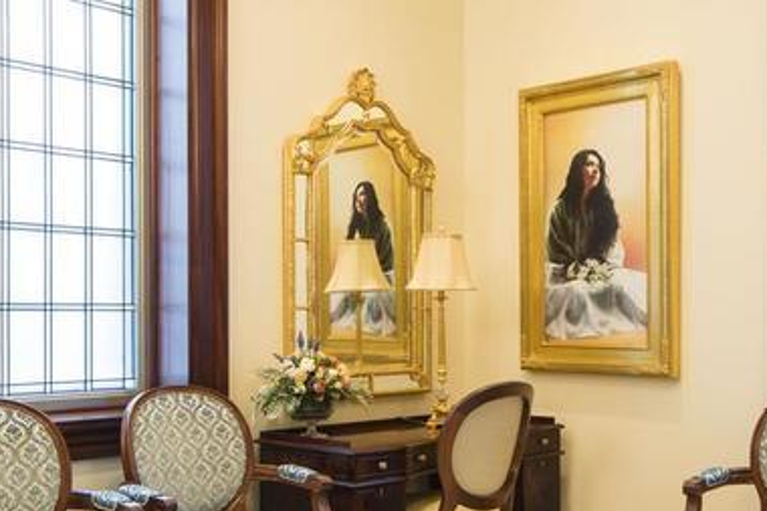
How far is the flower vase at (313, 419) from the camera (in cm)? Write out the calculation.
Edges: (290, 413), (332, 413)
True size ≈ 15.8 cm
Size in pixels = 332 − 290 = 42 px
Focal length ≈ 1090 px
Distance = focal length × true size ÷ size in pixels = 1090 × 15.8 ÷ 42 = 410.0 cm
